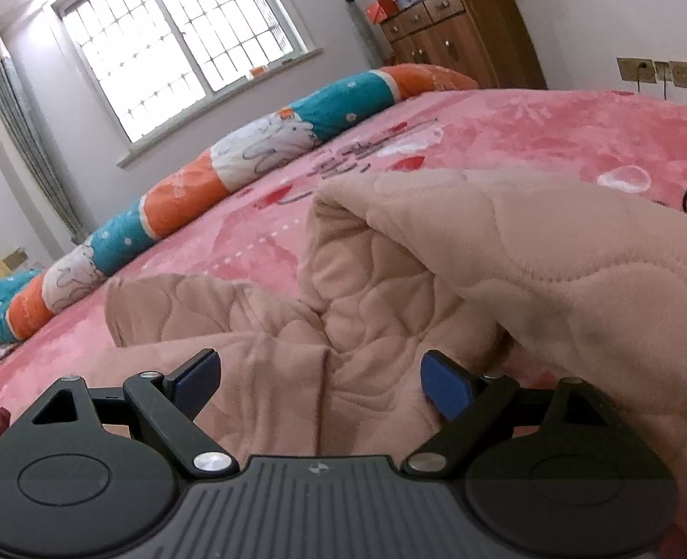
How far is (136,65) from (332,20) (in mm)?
1280

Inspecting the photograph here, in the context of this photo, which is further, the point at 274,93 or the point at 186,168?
the point at 274,93

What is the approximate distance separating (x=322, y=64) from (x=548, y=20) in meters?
1.336

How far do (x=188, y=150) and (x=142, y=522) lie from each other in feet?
7.489

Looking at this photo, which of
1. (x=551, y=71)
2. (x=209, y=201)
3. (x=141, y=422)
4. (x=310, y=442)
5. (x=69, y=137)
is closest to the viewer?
(x=141, y=422)

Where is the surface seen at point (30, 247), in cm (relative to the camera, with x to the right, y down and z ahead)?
(-203.6, -19.7, 172.8)

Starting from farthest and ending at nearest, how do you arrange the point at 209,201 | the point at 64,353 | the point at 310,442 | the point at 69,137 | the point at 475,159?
1. the point at 69,137
2. the point at 209,201
3. the point at 64,353
4. the point at 475,159
5. the point at 310,442

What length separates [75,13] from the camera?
1434mm

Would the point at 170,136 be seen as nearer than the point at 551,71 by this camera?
No

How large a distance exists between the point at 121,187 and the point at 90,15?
1.290 metres

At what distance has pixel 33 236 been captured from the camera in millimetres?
1777

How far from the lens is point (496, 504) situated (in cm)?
4.5

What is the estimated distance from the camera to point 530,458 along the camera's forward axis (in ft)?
0.176

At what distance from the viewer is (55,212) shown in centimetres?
182.7

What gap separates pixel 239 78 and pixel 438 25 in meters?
1.249

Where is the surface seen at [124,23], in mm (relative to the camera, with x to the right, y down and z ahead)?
(-1413, -1669, 1615)

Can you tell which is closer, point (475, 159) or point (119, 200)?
point (475, 159)

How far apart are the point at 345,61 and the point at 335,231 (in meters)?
2.117

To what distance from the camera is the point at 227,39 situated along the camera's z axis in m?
1.862

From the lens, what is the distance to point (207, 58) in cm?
188.5

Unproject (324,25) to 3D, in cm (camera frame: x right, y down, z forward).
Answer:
(-10.3, -151.5, 180.0)

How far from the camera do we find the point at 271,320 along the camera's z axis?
226mm

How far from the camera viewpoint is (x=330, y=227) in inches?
8.84
